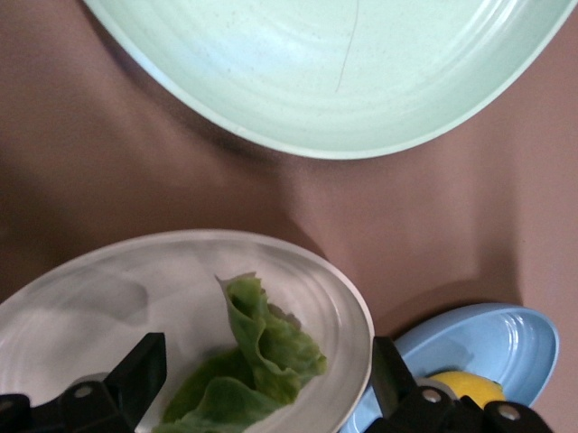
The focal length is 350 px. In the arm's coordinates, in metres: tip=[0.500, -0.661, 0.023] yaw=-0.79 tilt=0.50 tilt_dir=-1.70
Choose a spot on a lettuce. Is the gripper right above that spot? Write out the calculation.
Lettuce: pixel (262, 352)
Spot straight below the gripper: (264, 337)
Gap right in the image ≈ -0.001 m
Gap up in the image ≈ -0.011 m
Image right, in the arm's axes = (cos(yaw), sin(yaw)) = (cos(-0.79), sin(-0.79)) = (0.704, -0.710)
Image up, in the arm's axes = (-sin(yaw), cos(yaw)) = (0.710, 0.704)
Move = gap right * image right + gap up * image up = -0.001 * (0.704, -0.710) + (-0.011) * (0.710, 0.704) = (-0.009, -0.007) m
Goal = tip + move = (0.500, -0.661) + (-0.009, -0.007) = (0.491, -0.668) m
Length of the move = sqrt((-0.009)^2 + (-0.007)^2) = 0.011 m
Lined up (within 0.02 m)? 0.011 < 0.02, so yes
